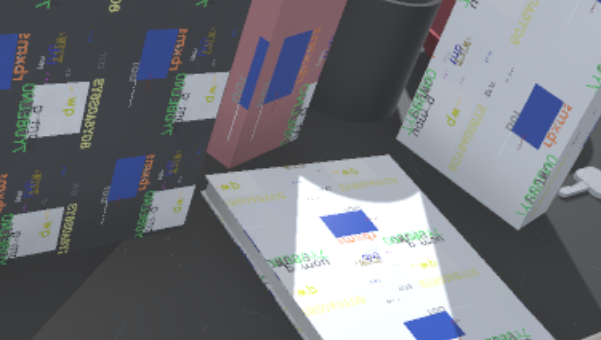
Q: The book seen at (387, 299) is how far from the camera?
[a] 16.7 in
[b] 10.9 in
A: [a] 16.7 in
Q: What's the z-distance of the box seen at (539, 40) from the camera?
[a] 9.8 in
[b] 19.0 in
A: [b] 19.0 in
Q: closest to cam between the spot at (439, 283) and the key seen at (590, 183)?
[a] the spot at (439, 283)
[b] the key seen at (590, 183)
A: [a] the spot at (439, 283)
